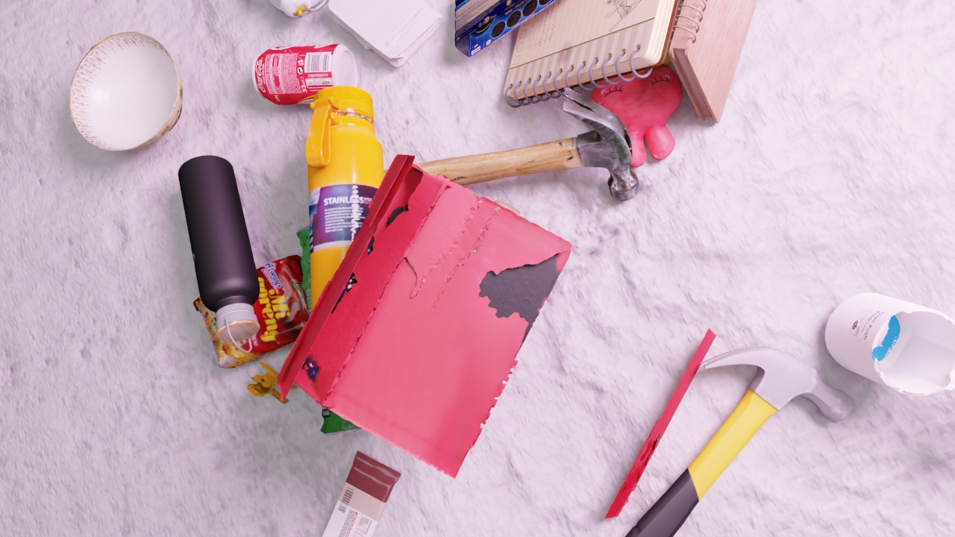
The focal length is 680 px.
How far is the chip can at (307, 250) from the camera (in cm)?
72.8
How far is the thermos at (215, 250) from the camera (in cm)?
74.3
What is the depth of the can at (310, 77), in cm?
77.1
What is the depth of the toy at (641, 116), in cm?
69.6
